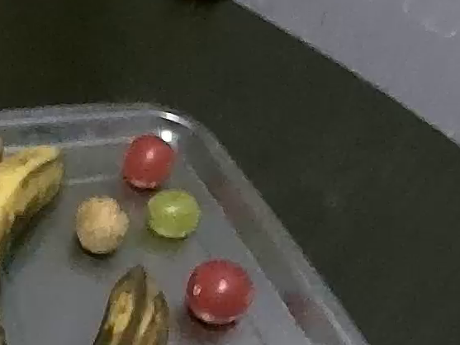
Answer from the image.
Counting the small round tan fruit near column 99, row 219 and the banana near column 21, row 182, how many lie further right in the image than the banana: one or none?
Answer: One.
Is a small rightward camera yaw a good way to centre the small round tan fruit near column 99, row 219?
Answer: No.
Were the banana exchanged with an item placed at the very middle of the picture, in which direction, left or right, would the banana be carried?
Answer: Right.
